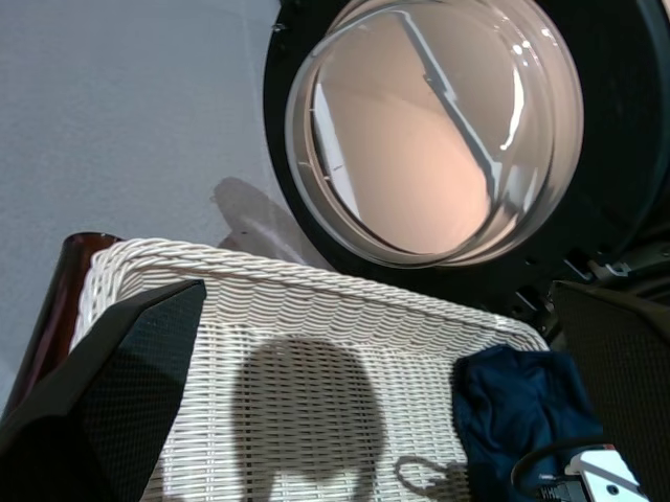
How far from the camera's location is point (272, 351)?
0.316m

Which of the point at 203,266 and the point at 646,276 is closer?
the point at 203,266

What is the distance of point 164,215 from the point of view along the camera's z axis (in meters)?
0.745

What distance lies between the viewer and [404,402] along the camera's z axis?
36.6 centimetres

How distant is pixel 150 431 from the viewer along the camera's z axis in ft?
0.263

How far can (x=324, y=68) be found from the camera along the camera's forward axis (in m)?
0.396

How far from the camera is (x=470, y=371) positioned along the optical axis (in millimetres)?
388

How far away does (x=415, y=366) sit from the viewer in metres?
0.396

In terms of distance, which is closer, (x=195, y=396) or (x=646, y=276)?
(x=195, y=396)

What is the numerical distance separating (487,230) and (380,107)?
15.7cm

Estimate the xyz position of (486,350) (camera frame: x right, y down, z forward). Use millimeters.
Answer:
(154, 96, 414)

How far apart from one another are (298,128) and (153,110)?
606 mm

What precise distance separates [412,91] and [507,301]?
0.241 meters

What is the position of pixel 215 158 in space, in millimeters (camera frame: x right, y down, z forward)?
(-258, -212, 892)

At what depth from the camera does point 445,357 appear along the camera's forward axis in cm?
43.0

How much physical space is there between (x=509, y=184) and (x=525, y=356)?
0.560ft

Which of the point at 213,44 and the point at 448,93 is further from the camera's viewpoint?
the point at 213,44

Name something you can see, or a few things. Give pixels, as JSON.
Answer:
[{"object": "round glass door", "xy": [429, 126]}]
